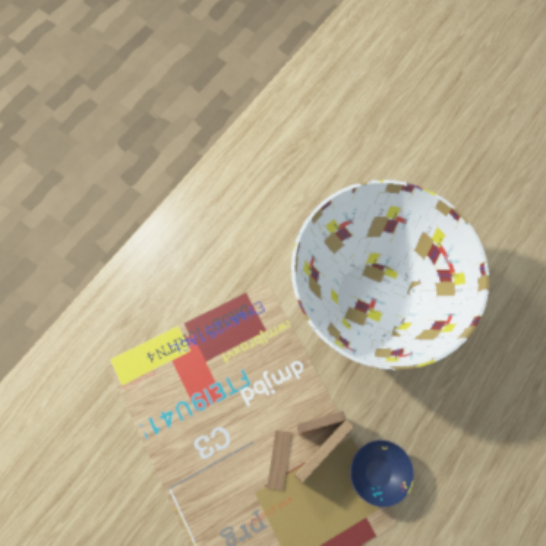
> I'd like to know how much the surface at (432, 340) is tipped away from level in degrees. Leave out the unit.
61
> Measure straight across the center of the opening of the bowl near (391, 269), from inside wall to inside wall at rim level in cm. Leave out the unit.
25.0
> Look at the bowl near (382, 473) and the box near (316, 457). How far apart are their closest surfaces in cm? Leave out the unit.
2.5
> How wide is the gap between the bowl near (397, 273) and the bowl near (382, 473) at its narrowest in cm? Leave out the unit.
10.8
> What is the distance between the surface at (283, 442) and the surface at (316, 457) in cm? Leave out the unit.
6.8
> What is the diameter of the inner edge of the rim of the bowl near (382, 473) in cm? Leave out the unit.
8.3
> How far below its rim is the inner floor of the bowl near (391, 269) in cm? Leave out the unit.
13.0
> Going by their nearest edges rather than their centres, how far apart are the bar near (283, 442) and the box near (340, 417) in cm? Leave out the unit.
1.0
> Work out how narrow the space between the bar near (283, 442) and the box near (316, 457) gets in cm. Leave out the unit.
1.2
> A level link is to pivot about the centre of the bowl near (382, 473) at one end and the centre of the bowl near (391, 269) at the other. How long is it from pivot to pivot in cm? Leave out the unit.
24.8
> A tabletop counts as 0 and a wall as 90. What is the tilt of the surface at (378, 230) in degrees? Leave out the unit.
57
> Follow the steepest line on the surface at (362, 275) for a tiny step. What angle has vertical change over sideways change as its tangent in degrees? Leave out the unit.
0
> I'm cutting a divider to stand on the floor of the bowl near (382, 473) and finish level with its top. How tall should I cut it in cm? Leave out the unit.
2.6
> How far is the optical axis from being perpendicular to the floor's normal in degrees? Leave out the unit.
72
